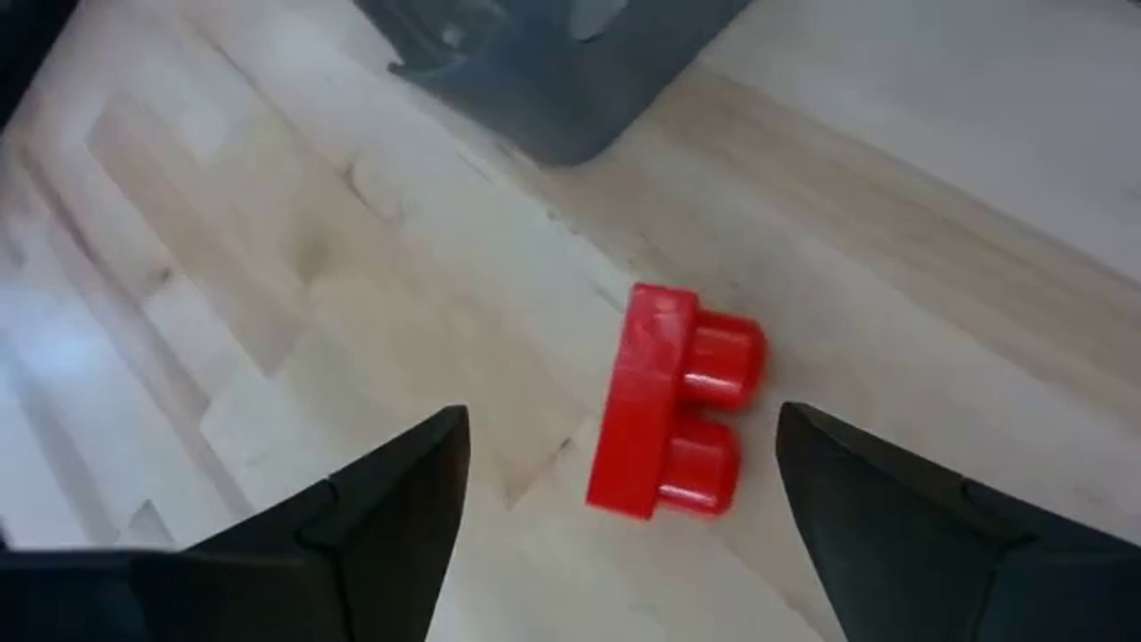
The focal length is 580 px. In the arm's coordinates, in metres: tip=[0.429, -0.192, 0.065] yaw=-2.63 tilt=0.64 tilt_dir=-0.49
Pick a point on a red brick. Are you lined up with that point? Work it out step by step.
Red brick: at (669, 425)
Spot straight below the gripper: (686, 428)
Gap right in the image ≈ -0.004 m
Gap up in the image ≈ 0.001 m
Image right, in the arm's axes = (cos(yaw), sin(yaw)) = (cos(-2.63), sin(-2.63)) = (-0.872, -0.490)
Image up, in the arm's axes = (-sin(yaw), cos(yaw)) = (0.490, -0.872)
Move = gap right * image right + gap up * image up = -0.004 * (-0.872, -0.490) + 0.001 * (0.490, -0.872) = (0.004, 0.001) m
Goal = tip + move = (0.429, -0.192) + (0.004, 0.001) = (0.433, -0.191) m
Length of the move = sqrt(0.004^2 + 0.001^2) = 0.004 m
Lined up (within 0.02 m)? 0.004 < 0.02, so yes
